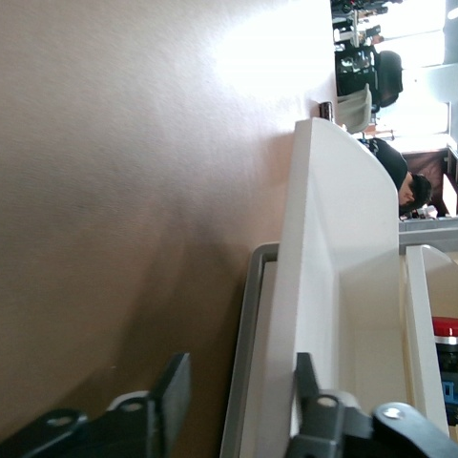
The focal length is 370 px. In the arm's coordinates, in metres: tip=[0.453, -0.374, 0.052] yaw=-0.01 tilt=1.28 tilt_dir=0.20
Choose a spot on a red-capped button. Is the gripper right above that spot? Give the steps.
Red-capped button: at (451, 329)
Going straight down, the gripper lands at: (127, 365)
Error right in the image ≈ 0.163 m
Error up in the image ≈ -0.001 m
Image right, in the arm's axes = (cos(yaw), sin(yaw)) = (cos(-0.01), sin(-0.01)) = (1.000, -0.010)
Image up, in the arm's axes = (-sin(yaw), cos(yaw)) = (0.010, 1.000)
Move = error right × image right + error up × image up = 0.163 × (1.000, -0.010) + (-0.001) × (0.010, 1.000) = (0.163, -0.003) m
New position = tip + move = (0.453, -0.374) + (0.163, -0.003) = (0.616, -0.377) m
Length of the move = √(0.163² + (-0.003)²) = 0.163 m
Lined up (within 0.02 m)? 0.163 ≥ 0.02, so no
